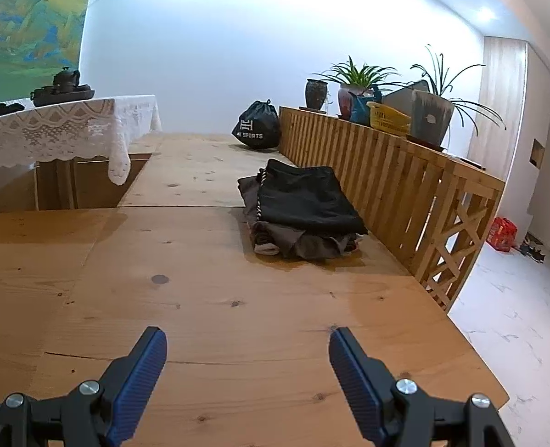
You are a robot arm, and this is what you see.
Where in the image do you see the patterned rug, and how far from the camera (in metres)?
Not in this picture
How much distance separates the camera from the surface at column 367, row 303? Roughly is fine.
0.49 m
Can you tell how far the surface at column 426, row 127 is from the camera? Roughly is fine.
0.67 m
Is there a slatted wooden fence in this image? Answer yes or no.
Yes
